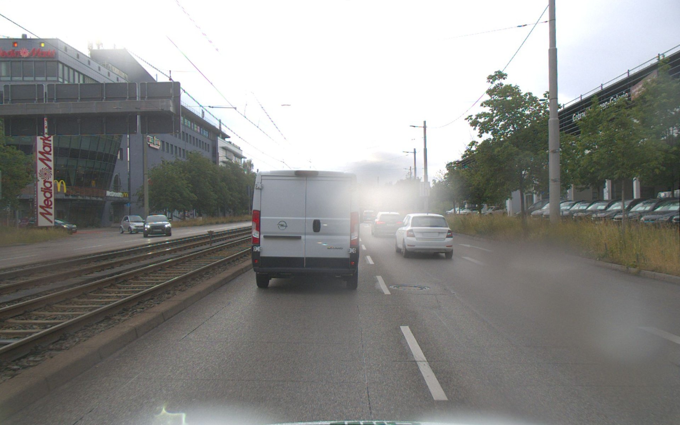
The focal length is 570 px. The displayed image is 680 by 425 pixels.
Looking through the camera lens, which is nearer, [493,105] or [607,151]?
[607,151]

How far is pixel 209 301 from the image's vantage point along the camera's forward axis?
9572mm

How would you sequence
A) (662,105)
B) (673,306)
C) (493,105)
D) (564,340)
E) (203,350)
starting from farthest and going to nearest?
(662,105) → (493,105) → (673,306) → (564,340) → (203,350)

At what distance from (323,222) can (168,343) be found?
3900 millimetres

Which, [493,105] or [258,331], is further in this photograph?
[493,105]

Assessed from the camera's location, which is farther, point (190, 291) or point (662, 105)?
point (662, 105)

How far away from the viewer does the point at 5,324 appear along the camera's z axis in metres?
8.01

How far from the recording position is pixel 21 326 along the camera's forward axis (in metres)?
7.98

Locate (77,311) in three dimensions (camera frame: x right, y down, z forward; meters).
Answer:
(-4.30, 1.56, 9.15)

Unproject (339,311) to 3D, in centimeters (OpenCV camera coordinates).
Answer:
(-10, 153, 896)

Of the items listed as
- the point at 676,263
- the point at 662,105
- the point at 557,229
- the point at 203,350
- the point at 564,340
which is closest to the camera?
the point at 203,350

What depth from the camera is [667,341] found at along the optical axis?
6.99 m

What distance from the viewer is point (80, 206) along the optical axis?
74.7m

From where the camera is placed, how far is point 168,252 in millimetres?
20948

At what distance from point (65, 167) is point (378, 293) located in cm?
7102

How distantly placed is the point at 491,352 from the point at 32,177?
39.5 m

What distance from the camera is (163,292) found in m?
10.6

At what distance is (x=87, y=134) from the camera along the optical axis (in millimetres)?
31920

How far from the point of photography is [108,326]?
7.50 m

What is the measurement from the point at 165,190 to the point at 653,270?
213 ft

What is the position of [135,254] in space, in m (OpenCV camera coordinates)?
(-7.77, 1.62, 21.16)

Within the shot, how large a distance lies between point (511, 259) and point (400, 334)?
1217 cm

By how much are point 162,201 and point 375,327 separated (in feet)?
221
